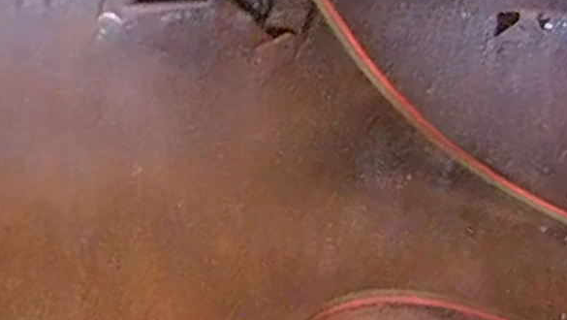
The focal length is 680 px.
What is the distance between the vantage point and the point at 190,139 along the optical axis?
1.611 meters

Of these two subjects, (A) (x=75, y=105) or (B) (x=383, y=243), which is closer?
(B) (x=383, y=243)

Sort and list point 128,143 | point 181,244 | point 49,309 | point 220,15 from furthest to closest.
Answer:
point 220,15
point 128,143
point 181,244
point 49,309

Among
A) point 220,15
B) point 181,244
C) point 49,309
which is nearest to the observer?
point 49,309

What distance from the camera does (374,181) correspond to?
1402 mm

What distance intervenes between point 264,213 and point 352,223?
20.1 cm

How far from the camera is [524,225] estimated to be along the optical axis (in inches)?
49.81

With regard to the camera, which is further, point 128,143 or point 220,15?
point 220,15

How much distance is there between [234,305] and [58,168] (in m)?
0.543

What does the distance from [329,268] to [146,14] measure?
93.5 cm

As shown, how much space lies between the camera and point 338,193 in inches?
55.98

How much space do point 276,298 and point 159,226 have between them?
33.4cm

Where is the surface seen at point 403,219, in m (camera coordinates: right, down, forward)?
(0.242, 0.120, 1.346)

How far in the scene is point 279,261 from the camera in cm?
135.6

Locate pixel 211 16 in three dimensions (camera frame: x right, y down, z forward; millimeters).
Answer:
(-184, -371, 1777)

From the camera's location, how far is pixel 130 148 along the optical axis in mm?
1591

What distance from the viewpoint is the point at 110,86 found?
1701 millimetres

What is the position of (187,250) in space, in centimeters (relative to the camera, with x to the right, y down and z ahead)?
(-20.0, 18.9, 141.6)

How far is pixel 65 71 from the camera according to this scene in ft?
5.718

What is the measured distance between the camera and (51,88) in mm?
1696

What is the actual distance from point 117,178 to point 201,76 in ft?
1.134

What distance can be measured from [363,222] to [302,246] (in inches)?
5.24

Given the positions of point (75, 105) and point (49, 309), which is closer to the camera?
point (49, 309)
